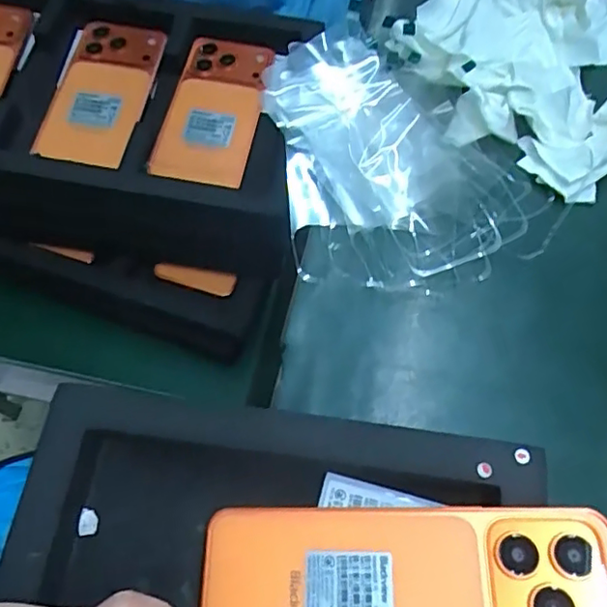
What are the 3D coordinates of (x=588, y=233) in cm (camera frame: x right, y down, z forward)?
(16.8, -4.1, 35.0)

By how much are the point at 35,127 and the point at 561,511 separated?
1.434 ft

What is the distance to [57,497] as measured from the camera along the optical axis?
267 mm

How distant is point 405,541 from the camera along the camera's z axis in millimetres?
241

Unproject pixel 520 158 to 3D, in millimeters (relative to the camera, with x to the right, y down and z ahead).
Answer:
(132, -89, 361)

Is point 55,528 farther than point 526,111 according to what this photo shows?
No

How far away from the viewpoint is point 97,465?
267 millimetres

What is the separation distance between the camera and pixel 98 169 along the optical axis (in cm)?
45.1

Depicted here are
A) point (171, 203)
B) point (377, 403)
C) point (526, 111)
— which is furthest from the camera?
point (171, 203)

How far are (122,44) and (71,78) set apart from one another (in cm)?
5.9

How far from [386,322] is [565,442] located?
10.8cm

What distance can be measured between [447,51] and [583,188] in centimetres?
12.6

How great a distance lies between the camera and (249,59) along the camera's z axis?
0.500 metres

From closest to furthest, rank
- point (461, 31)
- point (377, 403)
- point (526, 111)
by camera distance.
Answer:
point (377, 403) < point (526, 111) < point (461, 31)

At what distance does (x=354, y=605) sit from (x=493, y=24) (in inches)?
13.89

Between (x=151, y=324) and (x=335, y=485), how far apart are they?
11.82 inches

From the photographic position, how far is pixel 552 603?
22.0 centimetres

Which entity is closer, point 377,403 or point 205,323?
point 377,403

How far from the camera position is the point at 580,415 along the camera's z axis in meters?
0.308

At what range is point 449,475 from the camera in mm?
255

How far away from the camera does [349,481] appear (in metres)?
0.270

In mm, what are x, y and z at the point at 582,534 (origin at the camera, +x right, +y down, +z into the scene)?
(108, 90, 230)
